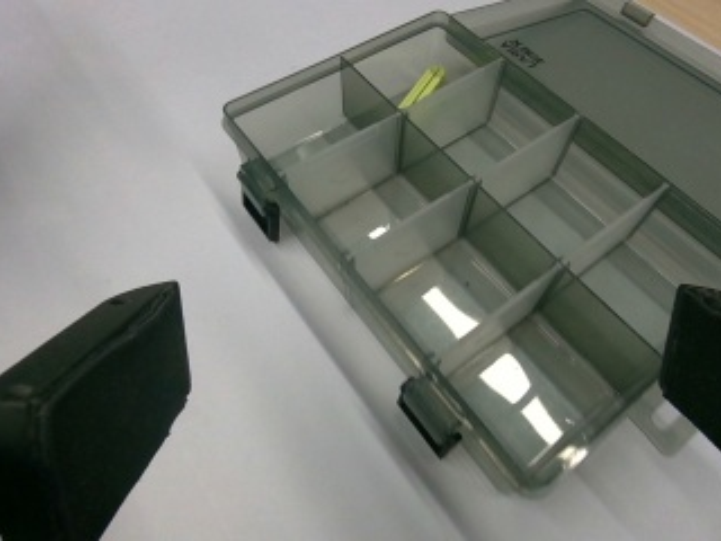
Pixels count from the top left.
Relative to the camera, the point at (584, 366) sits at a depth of 7.7 in.
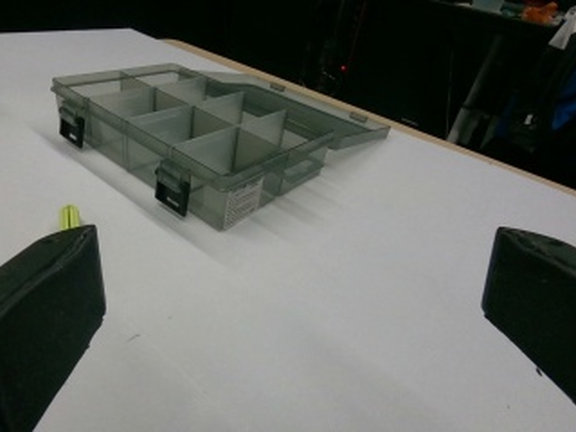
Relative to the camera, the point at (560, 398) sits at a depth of 7.8 in.
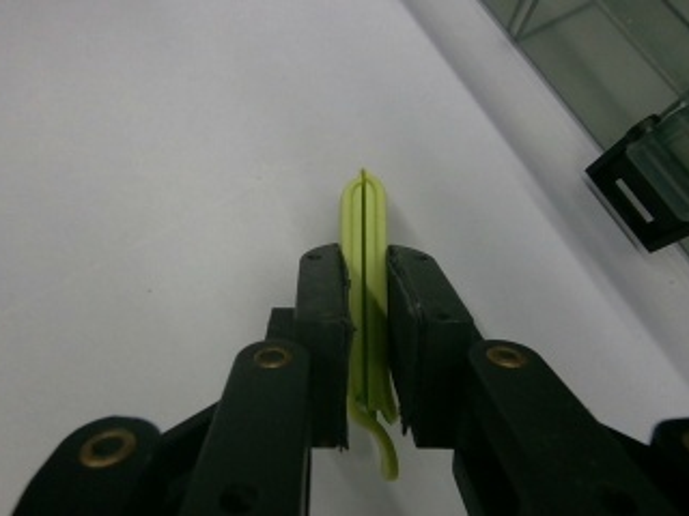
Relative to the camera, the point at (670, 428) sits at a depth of 2.4 in.
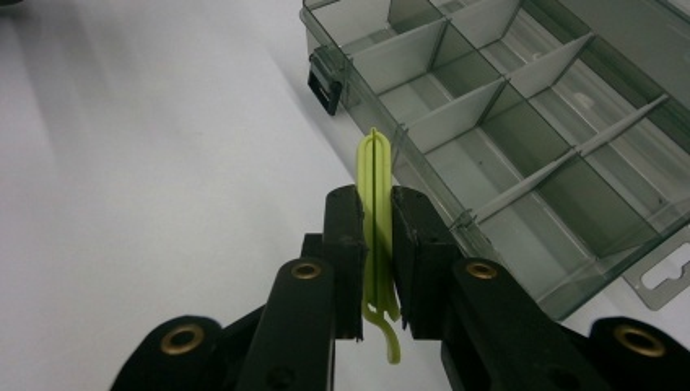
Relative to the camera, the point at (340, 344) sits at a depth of 6.3 in.
